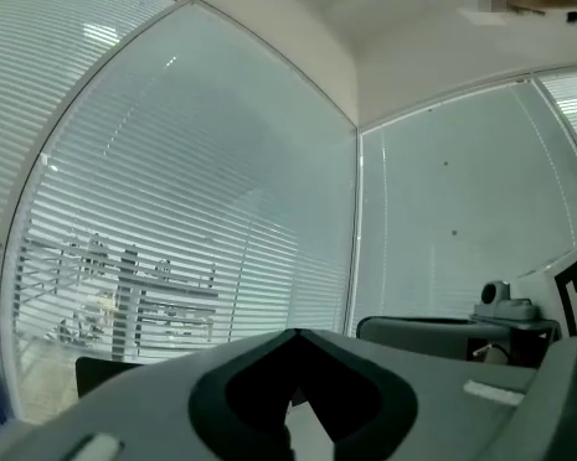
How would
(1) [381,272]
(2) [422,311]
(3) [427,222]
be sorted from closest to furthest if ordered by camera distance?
1. (2) [422,311]
2. (3) [427,222]
3. (1) [381,272]

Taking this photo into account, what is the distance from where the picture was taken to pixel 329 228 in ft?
2.576

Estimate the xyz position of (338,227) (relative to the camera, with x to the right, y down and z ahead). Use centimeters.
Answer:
(22.4, -1.5, 82.7)

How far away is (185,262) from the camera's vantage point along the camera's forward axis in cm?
41.8

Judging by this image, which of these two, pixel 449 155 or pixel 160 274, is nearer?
pixel 160 274

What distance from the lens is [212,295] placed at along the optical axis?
449mm

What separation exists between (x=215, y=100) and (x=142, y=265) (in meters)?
0.508

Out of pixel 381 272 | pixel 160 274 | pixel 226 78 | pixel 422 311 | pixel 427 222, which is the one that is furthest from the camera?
pixel 381 272

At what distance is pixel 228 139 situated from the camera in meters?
0.524

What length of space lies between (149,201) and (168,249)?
0.120m

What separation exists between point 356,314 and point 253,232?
2.073 feet

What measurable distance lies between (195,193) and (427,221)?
33.88 inches

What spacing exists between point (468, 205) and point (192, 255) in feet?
3.196

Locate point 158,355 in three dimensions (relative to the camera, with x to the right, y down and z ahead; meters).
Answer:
(-0.307, 0.285, 0.335)

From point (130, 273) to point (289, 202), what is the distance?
0.507 m

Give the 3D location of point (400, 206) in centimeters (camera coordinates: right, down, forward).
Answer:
(52.2, -11.9, 79.4)

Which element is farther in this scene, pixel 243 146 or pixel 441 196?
pixel 441 196

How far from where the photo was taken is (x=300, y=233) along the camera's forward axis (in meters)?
0.672

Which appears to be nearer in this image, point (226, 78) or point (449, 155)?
point (226, 78)

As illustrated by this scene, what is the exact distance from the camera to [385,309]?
71.4 centimetres

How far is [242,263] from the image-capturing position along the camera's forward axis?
51.5 cm

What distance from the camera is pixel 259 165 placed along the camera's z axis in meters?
0.590

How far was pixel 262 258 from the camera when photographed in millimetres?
560
